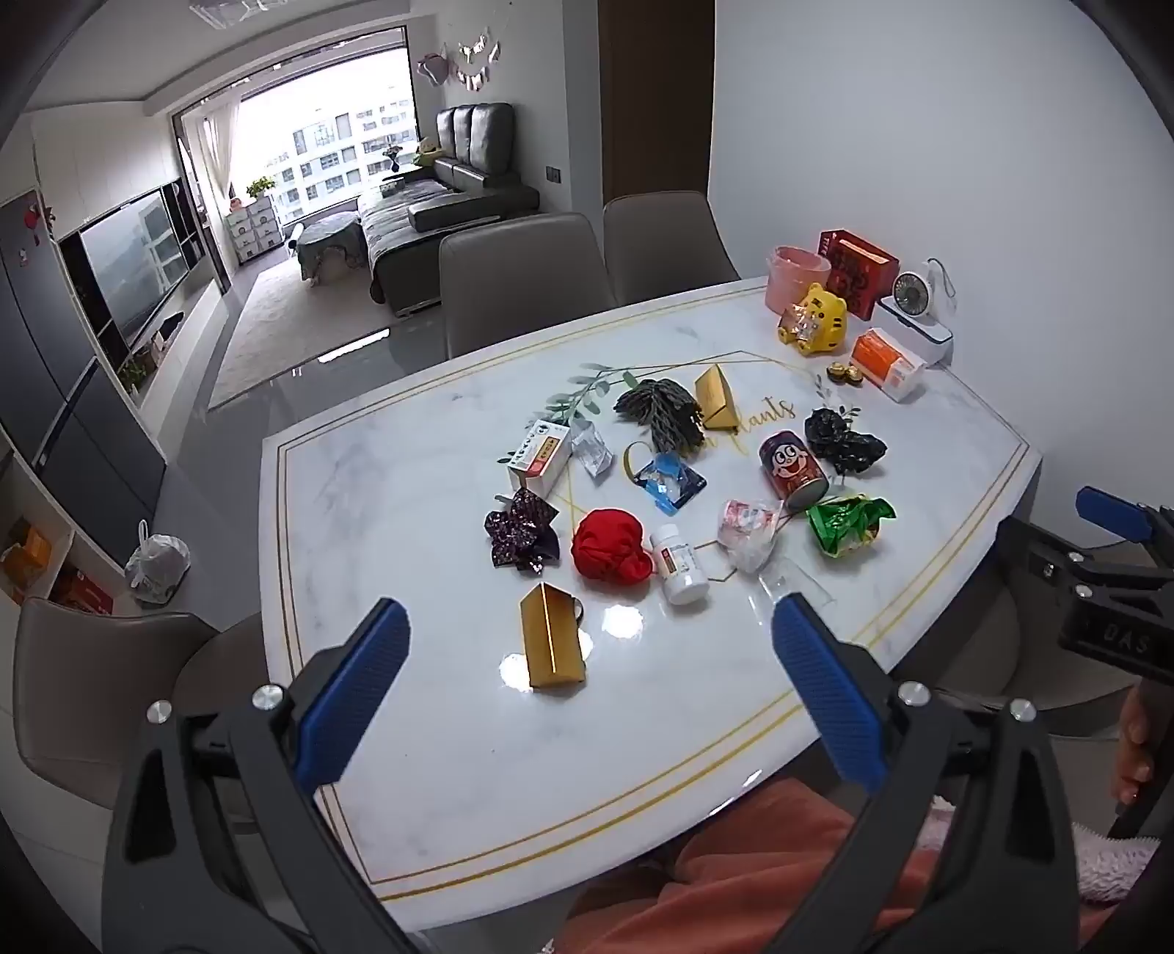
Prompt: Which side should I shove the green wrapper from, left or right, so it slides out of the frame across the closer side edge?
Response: Left.

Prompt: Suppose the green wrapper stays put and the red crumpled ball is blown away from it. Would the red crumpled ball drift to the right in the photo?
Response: No.

